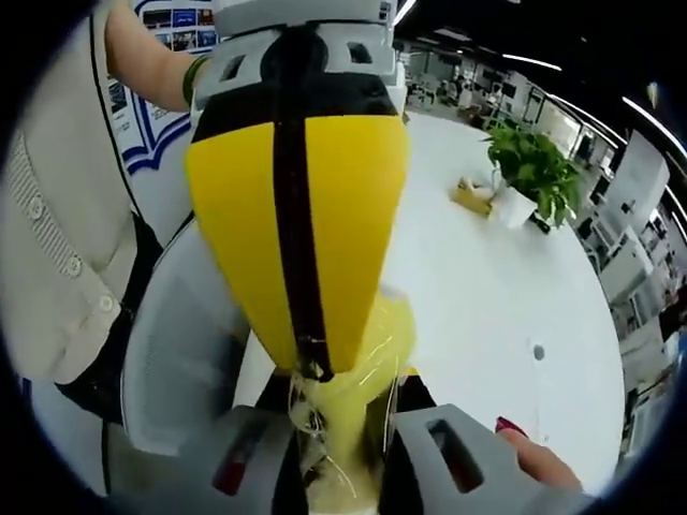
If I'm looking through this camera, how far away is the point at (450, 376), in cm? 31.7cm
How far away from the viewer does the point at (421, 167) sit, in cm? 77.3cm
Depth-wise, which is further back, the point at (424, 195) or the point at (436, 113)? the point at (436, 113)
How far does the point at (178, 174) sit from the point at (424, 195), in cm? 173.6cm
